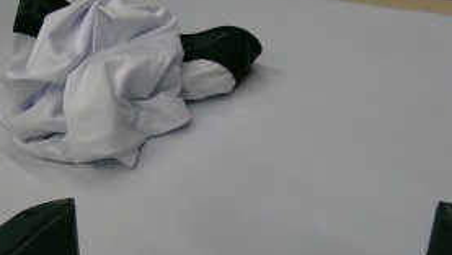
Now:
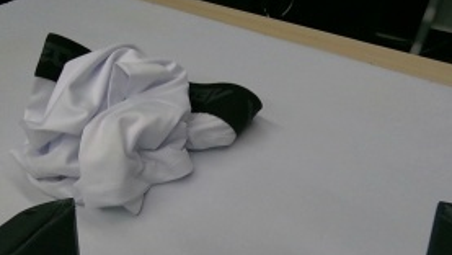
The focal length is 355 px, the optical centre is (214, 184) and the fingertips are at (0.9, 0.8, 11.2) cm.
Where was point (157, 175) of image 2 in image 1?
[152, 126]
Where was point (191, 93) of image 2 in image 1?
[184, 42]
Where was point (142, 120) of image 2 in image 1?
[130, 62]
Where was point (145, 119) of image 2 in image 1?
[132, 61]
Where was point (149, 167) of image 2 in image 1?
[142, 118]
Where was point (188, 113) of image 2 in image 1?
[181, 57]
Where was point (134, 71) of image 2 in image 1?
[119, 14]
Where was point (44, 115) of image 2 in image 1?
[26, 68]
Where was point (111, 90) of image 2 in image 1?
[96, 38]
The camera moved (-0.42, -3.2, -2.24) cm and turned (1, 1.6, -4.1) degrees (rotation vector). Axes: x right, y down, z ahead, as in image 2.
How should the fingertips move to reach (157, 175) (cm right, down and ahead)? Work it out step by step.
Same point in image 1: (152, 126)
Lens distortion: small
With the camera's turn undone = (152, 126) rotated by (-1, -1.6, 4.1) degrees = (146, 127)
Shift in y = 127 - 175 = -48 px
Pixels from centre = 127 - 184 = -57 px
Depth = (focal length * move down - pixels from centre * move ahead) / shift = (355 * (-3.2) - (-57) * (-2.24)) / (-48) = (-1136 - 127.68) / (-48) = -1263.68 / (-48) = 26.3 cm
Right of the camera = (x - centre x) * depth / focal length = (157 - 214) * 26.3 / 355 = -4.2 cm
Down from the camera = (y - centre y) * depth / focal length = (175 - 184) * 26.3 / 355 = -0.7 cm
Offset = (right, down, depth) - fingertips = (-4.2, -0.7, 26.3) - (0.9, 0.8, 11.2) = (-5.1, -1.5, 15.1) cm
Between the fingers? no
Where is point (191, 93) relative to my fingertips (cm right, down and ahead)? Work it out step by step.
Same point in image 1: (184, 42)
Lens distortion: small
With the camera's turn undone = (184, 42) rotated by (-1, -1.6, 4.1) degrees = (184, 47)
Shift in y = 47 - 93 = -46 px
Pixels from centre = 47 - 184 = -137 px
Depth = (focal length * move down - pixels from centre * move ahead) / shift = (355 * (-3.2) - (-137) * (-2.24)) / (-46) = (-1136 - 306.88) / (-46) = -1442.88 / (-46) = 31.4 cm
Right of the camera = (x - centre x) * depth / focal length = (191 - 214) * 31.4 / 355 = -2.0 cm
Down from the camera = (y - centre y) * depth / focal length = (93 - 184) * 31.4 / 355 = -8.0 cm
Offset = (right, down, depth) - fingertips = (-2.0, -8.0, 31.4) - (0.9, 0.8, 11.2) = (-2.9, -8.8, 20.2) cm
Between the fingers? no
